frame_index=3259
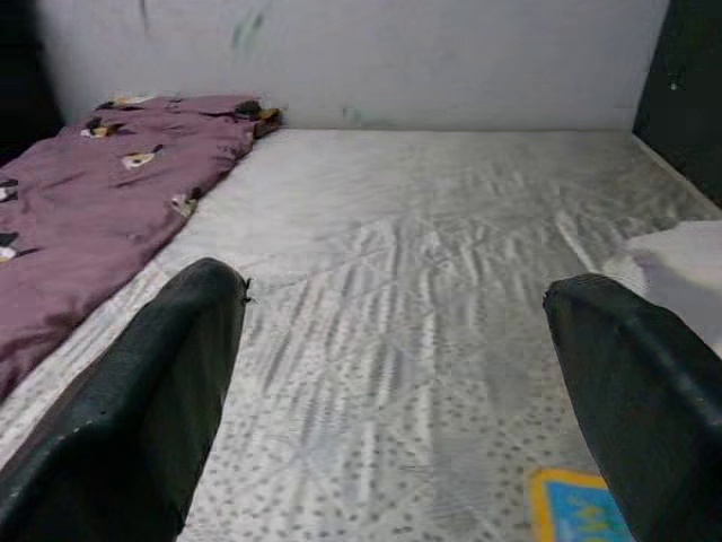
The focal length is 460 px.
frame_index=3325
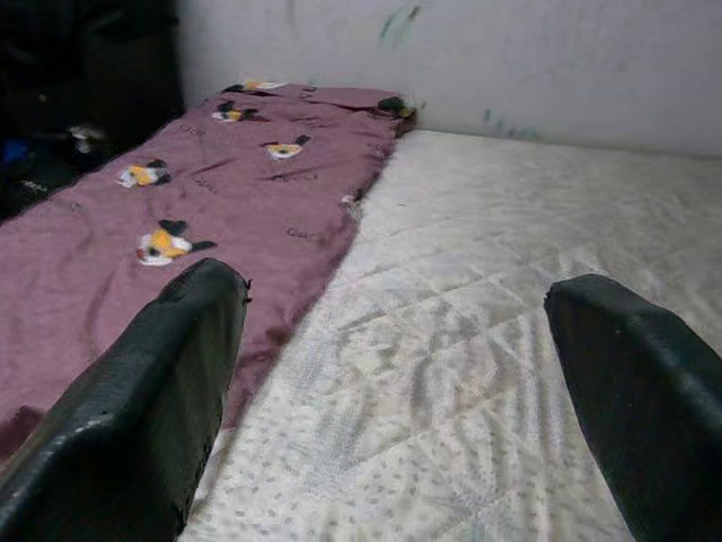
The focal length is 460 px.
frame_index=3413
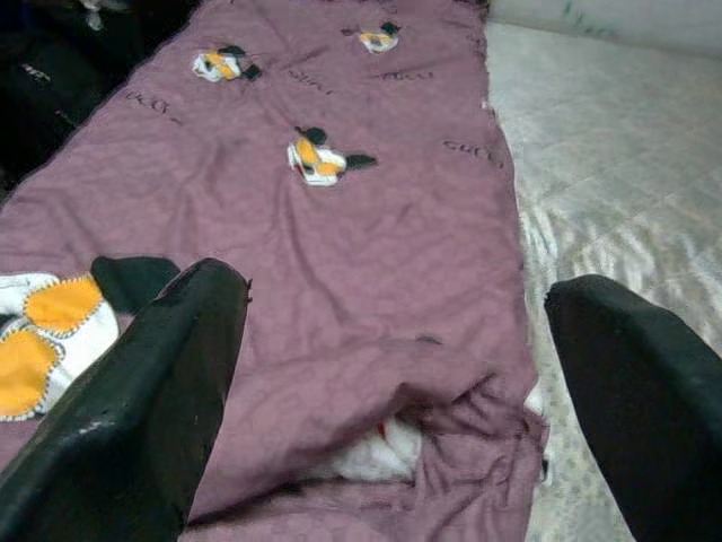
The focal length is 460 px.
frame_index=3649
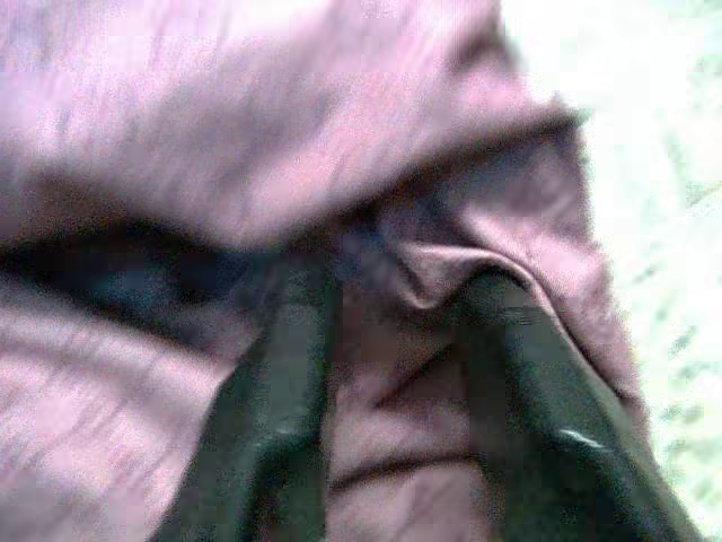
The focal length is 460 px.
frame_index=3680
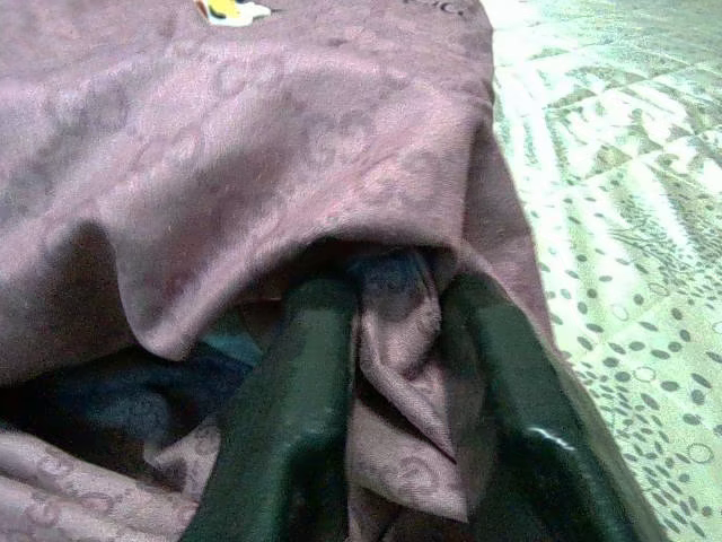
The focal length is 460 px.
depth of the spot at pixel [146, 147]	9 cm.
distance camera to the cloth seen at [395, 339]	8 cm.
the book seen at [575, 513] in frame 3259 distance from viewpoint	44 cm.
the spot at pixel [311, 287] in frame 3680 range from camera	8 cm.
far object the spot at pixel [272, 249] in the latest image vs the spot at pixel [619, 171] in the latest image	The spot at pixel [619, 171] in the latest image.
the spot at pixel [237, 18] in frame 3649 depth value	7 cm.
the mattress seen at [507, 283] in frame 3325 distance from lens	75 cm.
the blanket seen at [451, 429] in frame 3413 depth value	35 cm.
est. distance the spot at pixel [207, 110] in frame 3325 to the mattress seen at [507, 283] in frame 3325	100 cm.
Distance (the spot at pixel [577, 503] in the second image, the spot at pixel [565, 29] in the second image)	115 cm.
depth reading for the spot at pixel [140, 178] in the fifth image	9 cm.
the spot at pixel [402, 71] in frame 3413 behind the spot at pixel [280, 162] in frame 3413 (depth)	23 cm.
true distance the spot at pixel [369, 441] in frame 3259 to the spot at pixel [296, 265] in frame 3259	38 cm.
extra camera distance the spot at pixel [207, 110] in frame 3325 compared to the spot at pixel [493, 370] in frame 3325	73 cm.
